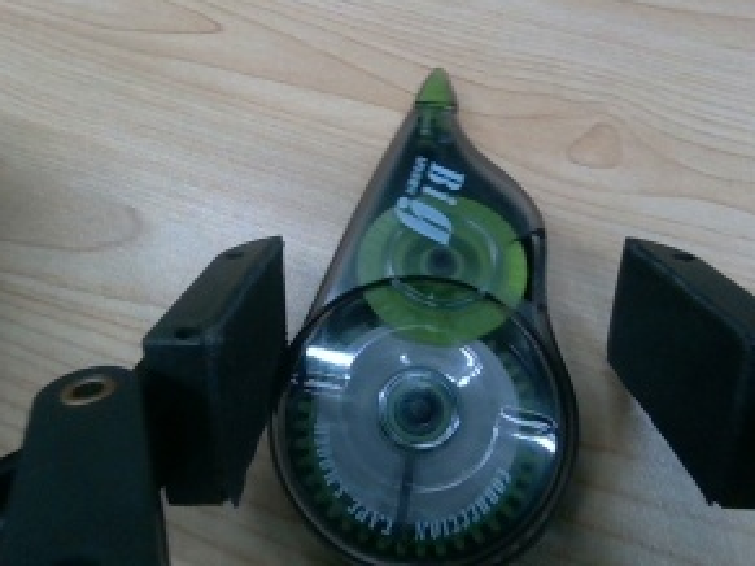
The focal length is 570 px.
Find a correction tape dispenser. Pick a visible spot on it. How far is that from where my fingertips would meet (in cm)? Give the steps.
Where the fingertips would meet: at (438, 286), depth ≈ 11.2 cm
Correction tape dispenser: at (429, 359), depth ≈ 9.3 cm
Ahead = object depth - fingertip depth = 9.3 - 11.2 = -1.9 cm
Right of the fingertips ≈ -0.3 cm
Down from the fingertips ≈ 1.1 cm
Total distance = √(ahead² + right² + down²) = √((-1.9)² + (-0.3)² + 1.1²) = 2.2 cm
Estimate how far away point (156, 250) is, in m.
0.121
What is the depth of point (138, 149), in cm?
13.5
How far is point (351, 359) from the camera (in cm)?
9.4
